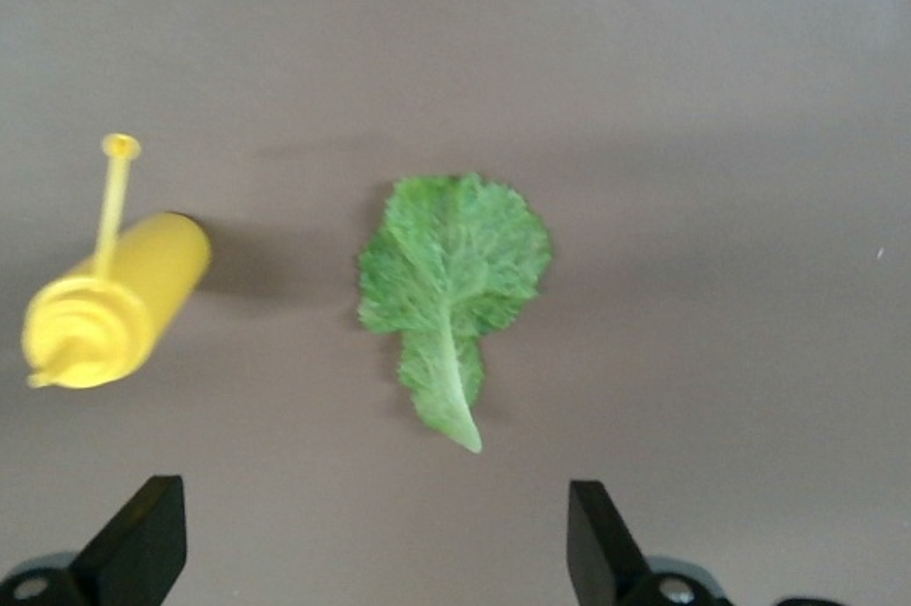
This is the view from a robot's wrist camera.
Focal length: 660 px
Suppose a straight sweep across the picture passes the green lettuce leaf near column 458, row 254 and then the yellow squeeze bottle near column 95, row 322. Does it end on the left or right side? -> Left
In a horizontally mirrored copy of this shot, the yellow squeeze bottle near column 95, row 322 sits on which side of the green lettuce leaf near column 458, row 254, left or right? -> Right
